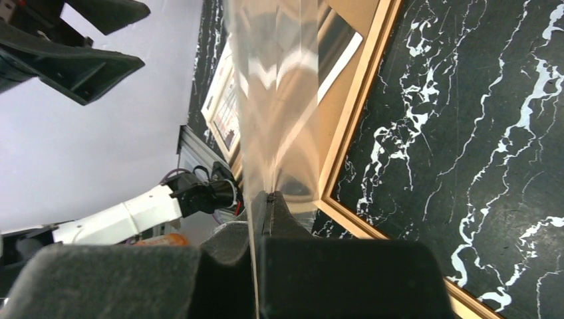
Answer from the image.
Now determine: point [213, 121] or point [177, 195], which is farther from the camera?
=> point [213, 121]
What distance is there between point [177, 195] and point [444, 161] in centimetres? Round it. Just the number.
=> 45
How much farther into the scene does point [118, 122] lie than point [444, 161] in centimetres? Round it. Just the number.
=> 40
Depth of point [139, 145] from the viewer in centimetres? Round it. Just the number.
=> 79
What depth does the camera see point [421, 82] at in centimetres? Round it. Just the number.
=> 34
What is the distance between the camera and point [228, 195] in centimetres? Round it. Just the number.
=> 63
